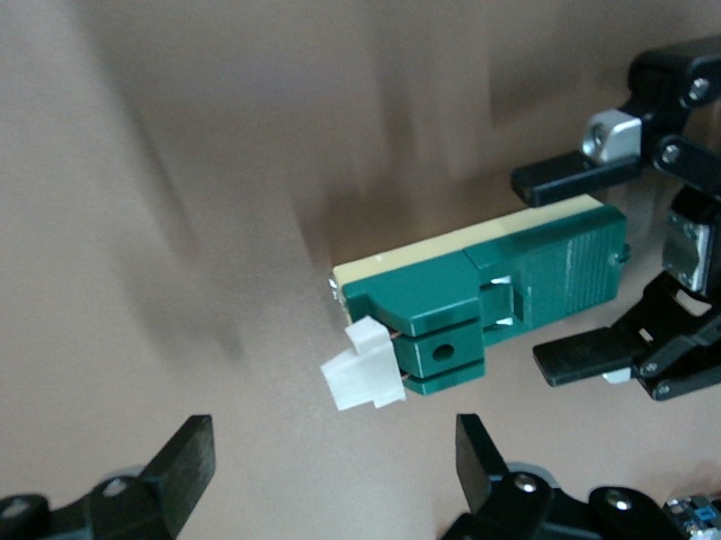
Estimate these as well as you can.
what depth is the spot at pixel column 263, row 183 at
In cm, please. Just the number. 16.3
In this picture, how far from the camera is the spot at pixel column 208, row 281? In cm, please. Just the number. 17.9
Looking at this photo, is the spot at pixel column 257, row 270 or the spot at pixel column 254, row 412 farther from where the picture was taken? spot at pixel column 254, row 412
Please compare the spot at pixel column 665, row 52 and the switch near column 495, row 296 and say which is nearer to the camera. spot at pixel column 665, row 52
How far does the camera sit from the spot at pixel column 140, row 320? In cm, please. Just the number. 18.1
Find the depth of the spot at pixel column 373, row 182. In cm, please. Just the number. 17.3
